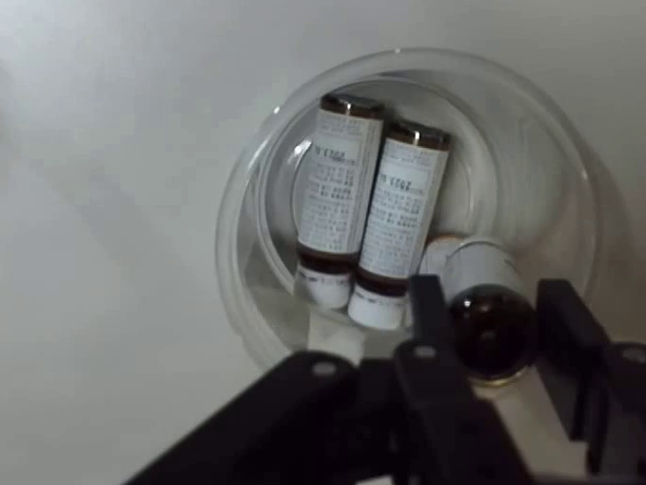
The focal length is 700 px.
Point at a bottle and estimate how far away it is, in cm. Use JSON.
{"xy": [344, 146], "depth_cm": 25.0}
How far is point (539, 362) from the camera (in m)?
0.17
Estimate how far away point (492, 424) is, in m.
0.10
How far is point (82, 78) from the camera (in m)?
0.25
